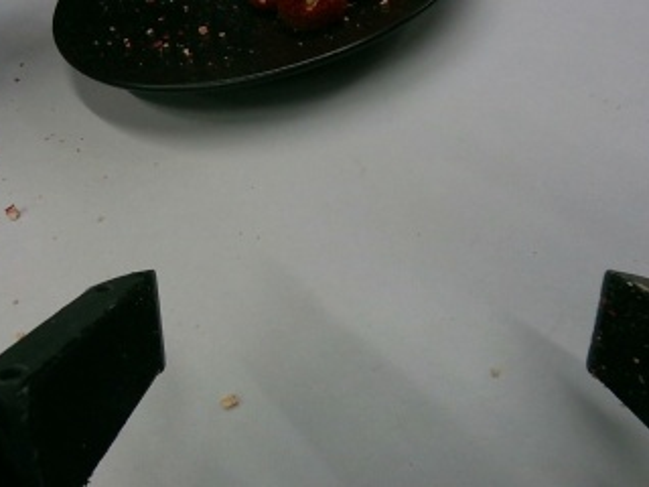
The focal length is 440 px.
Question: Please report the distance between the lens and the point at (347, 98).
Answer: Estimated at 0.177 m.

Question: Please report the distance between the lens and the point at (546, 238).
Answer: Estimated at 0.127 m.

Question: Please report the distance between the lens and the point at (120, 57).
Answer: Estimated at 0.190 m.

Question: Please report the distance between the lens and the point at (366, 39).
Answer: Estimated at 0.156 m.

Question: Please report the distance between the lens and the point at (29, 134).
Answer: Estimated at 0.202 m.

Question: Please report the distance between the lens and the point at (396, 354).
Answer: Estimated at 0.116 m.

